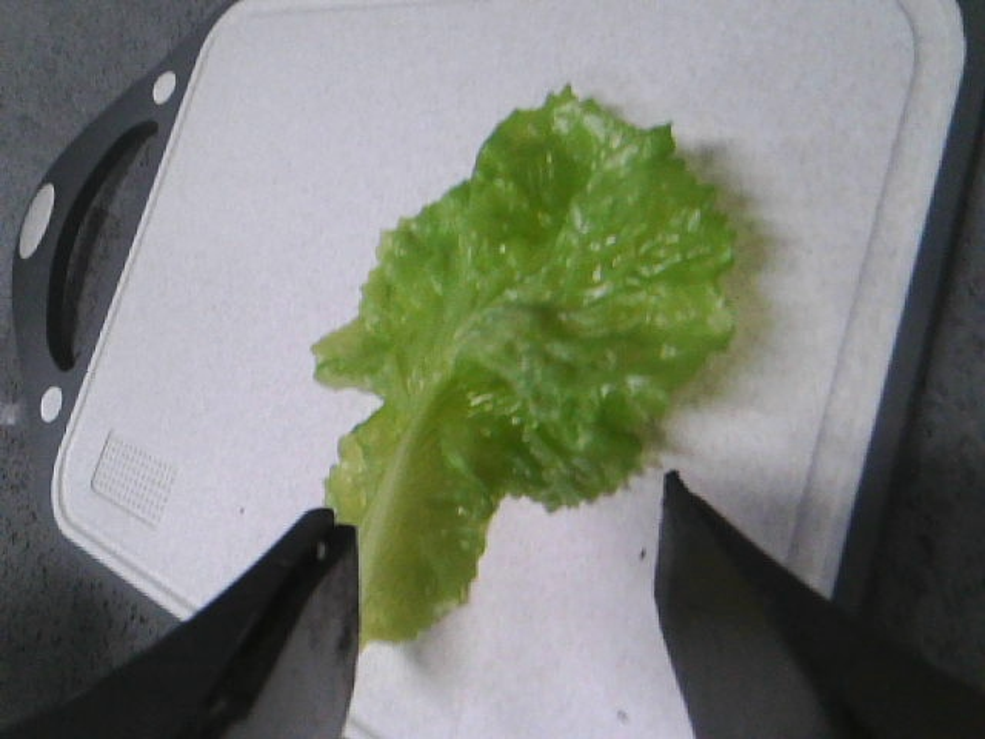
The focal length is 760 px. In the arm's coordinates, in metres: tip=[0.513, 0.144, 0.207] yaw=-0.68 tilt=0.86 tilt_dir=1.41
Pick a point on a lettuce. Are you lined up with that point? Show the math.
Lettuce: at (539, 311)
Where the gripper would land, going straight down: (674, 584)
Offset right in the picture: about -0.018 m
Offset up in the picture: about 0.065 m
Picture right, in the arm's axes = (cos(yaw), sin(yaw)) = (cos(-0.68), sin(-0.68)) = (0.778, -0.629)
Picture up, in the arm's axes = (-sin(yaw), cos(yaw)) = (0.629, 0.778)
Move = offset right * picture right + offset up * picture up = -0.018 * (0.778, -0.629) + 0.065 * (0.629, 0.778) = (0.027, 0.062) m
Target = tip + move = (0.513, 0.144) + (0.027, 0.062) = (0.540, 0.206) m
Length of the move = sqrt(0.027^2 + 0.062^2) = 0.068 m
Lined up (within 0.02 m)? 0.068 >= 0.02, so no
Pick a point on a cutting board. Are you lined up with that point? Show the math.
Cutting board: at (330, 116)
Where the gripper would land, going straight down: (674, 584)
Offset right in the picture: about -0.112 m
Offset up in the picture: about 0.175 m
Picture right, in the arm's axes = (cos(yaw), sin(yaw)) = (cos(-0.68), sin(-0.68)) = (0.778, -0.629)
Picture up, in the arm's axes = (-sin(yaw), cos(yaw)) = (0.629, 0.778)
Move = offset right * picture right + offset up * picture up = -0.112 * (0.778, -0.629) + 0.175 * (0.629, 0.778) = (0.023, 0.207) m
Target = tip + move = (0.513, 0.144) + (0.023, 0.207) = (0.536, 0.351) m
Length of the move = sqrt(0.023^2 + 0.207^2) = 0.208 m
Lined up (within 0.02 m)? 0.208 >= 0.02, so no
